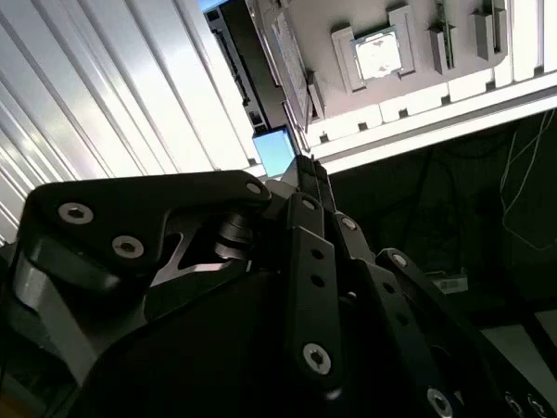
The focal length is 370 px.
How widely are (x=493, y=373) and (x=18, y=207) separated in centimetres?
52.3

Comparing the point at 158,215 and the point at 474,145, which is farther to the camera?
the point at 474,145

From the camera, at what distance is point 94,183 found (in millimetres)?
83

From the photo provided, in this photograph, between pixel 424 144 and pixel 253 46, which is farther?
pixel 424 144

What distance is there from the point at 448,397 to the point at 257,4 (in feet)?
0.631

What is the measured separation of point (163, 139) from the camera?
15.17 inches

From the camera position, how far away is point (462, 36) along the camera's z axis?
0.988 ft

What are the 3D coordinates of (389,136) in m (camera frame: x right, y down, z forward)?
(0.113, -0.073, 0.369)

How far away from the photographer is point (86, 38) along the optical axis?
0.334m

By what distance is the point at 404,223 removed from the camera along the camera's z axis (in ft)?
4.586

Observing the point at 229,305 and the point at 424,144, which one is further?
the point at 424,144

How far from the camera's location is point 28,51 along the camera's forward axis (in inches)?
13.55

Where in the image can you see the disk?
(290, 67)

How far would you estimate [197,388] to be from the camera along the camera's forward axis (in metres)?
0.059

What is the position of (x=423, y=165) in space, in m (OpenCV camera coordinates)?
(0.502, -0.151, 1.262)

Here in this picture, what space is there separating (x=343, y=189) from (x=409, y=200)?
0.248m

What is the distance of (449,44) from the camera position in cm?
28.5

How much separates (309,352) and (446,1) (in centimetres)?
32.1
